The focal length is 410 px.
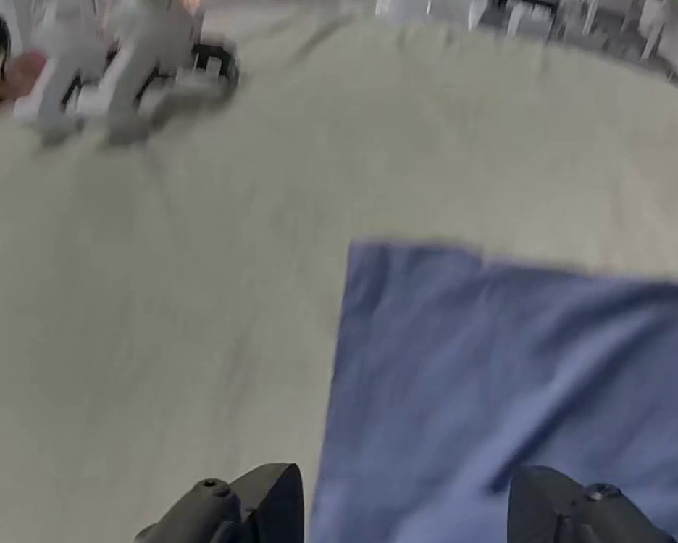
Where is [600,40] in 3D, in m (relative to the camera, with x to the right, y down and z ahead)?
(2.260, -2.159, 2.829)

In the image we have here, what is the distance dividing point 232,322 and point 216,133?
26.8cm

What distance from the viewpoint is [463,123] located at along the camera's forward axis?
464 mm

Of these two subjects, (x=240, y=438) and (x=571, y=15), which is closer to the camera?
(x=240, y=438)

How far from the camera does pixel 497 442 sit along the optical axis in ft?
0.685

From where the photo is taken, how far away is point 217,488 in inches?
3.41

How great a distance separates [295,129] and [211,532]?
433mm

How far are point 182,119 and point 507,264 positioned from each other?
418 mm

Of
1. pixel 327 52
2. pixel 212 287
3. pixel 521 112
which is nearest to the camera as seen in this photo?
pixel 212 287

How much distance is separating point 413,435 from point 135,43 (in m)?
0.517

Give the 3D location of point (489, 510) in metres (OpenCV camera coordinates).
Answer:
(0.076, 0.127, 0.182)

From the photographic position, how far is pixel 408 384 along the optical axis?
0.787 feet

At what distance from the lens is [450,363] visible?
0.248m

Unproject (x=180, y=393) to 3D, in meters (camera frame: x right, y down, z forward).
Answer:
(-0.100, 0.073, 0.237)

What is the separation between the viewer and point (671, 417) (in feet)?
0.673

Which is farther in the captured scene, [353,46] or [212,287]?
[353,46]

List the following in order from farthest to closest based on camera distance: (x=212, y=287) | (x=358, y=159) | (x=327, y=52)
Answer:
(x=327, y=52), (x=358, y=159), (x=212, y=287)

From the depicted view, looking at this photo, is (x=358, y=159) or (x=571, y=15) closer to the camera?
(x=358, y=159)

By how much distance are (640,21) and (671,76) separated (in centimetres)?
155.1

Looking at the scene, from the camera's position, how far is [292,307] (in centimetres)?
28.0

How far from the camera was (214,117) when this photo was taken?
1.575 feet

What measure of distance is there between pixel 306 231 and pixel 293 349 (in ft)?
0.357

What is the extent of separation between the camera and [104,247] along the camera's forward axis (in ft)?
1.075
